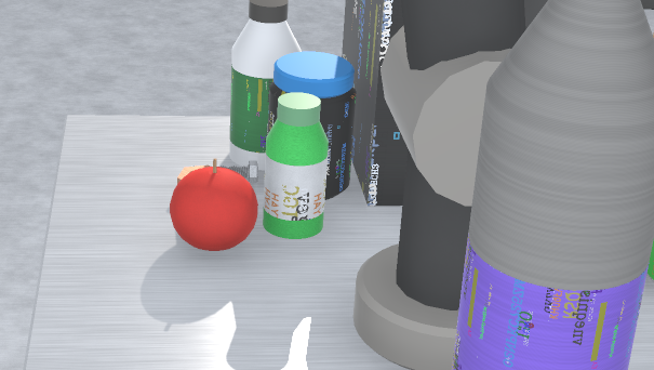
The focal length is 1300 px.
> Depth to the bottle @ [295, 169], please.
I'd estimate 912mm.
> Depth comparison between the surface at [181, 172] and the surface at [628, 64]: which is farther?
The surface at [181, 172] lies farther out.
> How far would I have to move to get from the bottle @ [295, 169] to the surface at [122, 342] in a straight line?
I get 183mm.
